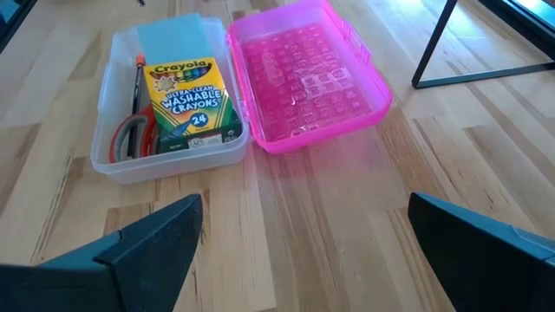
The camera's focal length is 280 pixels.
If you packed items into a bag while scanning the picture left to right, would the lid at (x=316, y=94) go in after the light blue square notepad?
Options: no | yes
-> yes
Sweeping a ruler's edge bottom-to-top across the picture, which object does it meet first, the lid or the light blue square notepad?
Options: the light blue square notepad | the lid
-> the lid
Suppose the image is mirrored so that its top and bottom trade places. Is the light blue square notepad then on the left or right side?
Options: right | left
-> left
